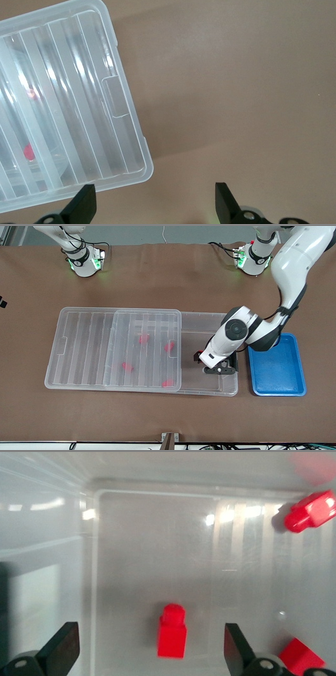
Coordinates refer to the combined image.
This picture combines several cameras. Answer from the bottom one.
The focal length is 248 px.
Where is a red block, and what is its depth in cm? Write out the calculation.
Location: (171, 630)
Edges: (170, 658), (174, 603)
Apparent size = √((174 − 170)² + (658 − 603)²) = 55 px
Physical size ≈ 6.1 cm
Distance from the camera = focal length × physical size ÷ apparent size = 248 × 6.1 ÷ 55 = 27.5 cm
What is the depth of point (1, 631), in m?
0.138
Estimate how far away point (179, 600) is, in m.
0.308
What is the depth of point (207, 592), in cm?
30.9
